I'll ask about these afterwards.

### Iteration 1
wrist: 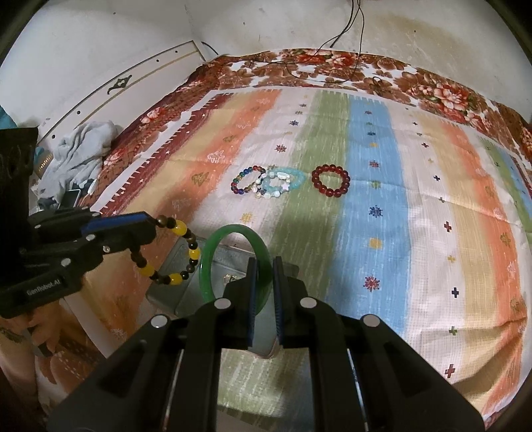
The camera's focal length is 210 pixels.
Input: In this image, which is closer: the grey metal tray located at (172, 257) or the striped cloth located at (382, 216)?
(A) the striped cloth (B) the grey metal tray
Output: B

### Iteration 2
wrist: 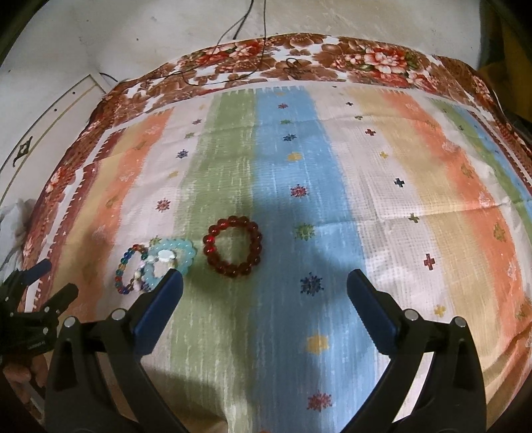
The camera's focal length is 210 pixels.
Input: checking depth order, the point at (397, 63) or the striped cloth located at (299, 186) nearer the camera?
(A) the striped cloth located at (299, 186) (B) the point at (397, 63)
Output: A
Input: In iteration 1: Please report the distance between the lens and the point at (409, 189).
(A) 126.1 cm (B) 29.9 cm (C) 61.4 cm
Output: B
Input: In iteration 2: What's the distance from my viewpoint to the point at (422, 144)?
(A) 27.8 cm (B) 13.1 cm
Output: A

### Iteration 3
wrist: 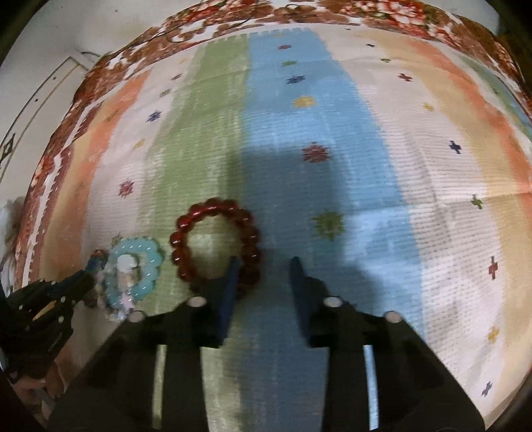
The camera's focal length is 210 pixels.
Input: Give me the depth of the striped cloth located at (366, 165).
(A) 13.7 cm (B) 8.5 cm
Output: A
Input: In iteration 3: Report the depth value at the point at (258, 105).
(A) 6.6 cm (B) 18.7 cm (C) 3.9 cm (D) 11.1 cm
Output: B

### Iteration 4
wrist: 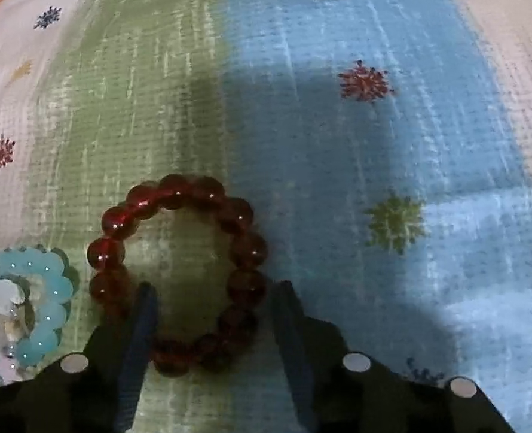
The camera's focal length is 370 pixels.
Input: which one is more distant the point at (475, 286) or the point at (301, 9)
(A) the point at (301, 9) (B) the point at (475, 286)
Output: A
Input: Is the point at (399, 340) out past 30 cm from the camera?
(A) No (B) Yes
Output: A
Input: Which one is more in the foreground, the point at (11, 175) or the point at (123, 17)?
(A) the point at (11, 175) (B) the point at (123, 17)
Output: A
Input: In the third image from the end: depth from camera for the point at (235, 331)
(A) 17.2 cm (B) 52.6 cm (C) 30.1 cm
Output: A
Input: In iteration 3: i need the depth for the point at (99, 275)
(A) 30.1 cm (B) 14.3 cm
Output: B

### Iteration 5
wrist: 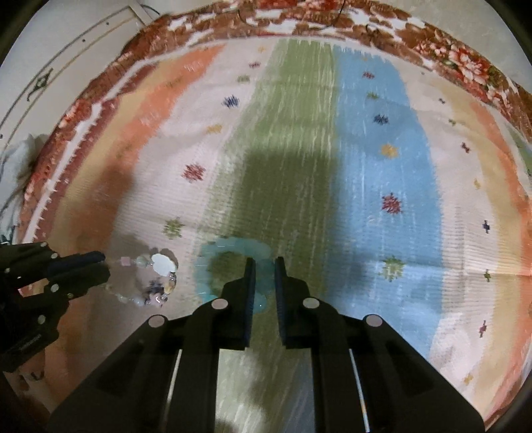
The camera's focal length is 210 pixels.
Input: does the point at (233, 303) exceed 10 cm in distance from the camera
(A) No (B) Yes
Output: A
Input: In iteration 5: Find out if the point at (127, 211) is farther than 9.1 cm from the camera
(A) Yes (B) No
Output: A
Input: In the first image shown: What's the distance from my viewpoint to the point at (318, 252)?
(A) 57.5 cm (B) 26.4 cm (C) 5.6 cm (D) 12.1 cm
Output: B
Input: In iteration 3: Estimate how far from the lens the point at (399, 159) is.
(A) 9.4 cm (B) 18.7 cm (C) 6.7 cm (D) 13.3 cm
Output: D
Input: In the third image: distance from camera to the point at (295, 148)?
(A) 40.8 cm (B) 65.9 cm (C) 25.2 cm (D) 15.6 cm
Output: D
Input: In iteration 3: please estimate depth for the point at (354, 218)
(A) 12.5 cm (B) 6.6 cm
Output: A
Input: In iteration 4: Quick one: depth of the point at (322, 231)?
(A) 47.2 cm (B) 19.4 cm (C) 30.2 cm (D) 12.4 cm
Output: D
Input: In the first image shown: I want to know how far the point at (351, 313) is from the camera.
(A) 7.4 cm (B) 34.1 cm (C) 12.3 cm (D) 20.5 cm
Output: D
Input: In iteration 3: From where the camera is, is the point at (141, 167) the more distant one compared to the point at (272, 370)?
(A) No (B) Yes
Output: B
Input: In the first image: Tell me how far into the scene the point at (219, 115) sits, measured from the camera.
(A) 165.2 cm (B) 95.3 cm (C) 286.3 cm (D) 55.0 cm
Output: D
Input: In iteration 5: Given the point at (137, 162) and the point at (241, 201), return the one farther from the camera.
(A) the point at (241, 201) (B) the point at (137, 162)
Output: B
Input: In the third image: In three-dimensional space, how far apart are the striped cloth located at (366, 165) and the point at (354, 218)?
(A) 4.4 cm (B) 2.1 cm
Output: A
